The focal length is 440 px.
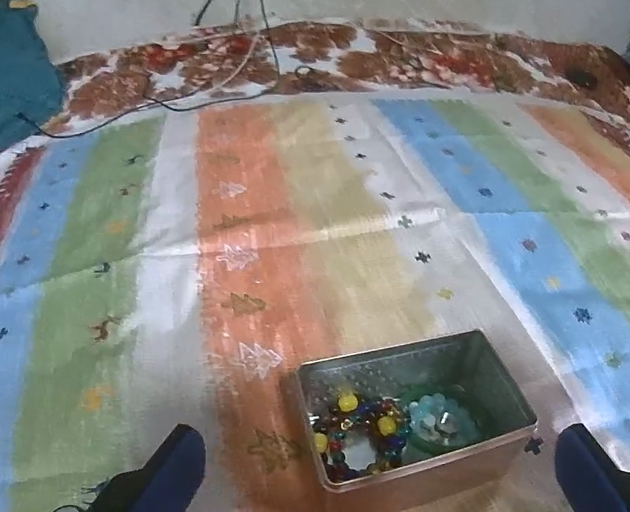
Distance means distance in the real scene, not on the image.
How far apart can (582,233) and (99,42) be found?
1.16m

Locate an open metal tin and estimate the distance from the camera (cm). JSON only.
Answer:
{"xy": [503, 466], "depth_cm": 25.1}

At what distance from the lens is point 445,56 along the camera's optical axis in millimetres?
957

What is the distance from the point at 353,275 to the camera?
43.6 centimetres

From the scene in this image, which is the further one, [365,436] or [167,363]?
[167,363]

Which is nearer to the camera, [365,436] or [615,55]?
[365,436]

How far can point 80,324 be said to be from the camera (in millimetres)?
378

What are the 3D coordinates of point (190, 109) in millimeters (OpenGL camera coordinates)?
(-230, 266, -739)

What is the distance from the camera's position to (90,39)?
0.93 meters

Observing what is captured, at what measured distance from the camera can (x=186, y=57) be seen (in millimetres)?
916

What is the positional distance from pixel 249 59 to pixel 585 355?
874mm

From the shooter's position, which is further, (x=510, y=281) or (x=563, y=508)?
(x=510, y=281)

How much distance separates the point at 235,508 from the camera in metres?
0.25

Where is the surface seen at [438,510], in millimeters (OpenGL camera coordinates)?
(80, -170, -247)

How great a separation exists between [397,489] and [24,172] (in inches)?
28.68

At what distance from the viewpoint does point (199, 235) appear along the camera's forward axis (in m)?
0.48

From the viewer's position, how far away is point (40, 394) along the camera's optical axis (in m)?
0.32

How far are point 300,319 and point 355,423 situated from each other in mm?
117

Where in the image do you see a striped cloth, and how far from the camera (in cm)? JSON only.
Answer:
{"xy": [300, 238], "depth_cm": 47.5}
